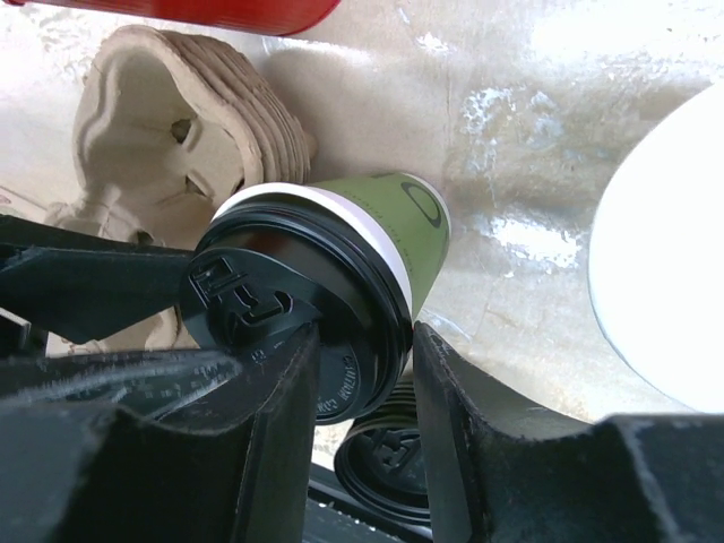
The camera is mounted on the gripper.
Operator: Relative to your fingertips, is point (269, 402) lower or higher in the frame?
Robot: Lower.
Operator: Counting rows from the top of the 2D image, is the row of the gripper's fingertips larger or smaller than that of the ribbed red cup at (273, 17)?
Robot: Larger.
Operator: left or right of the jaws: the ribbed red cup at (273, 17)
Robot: Left.
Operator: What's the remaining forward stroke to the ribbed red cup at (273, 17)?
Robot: Approx. 0.144 m.
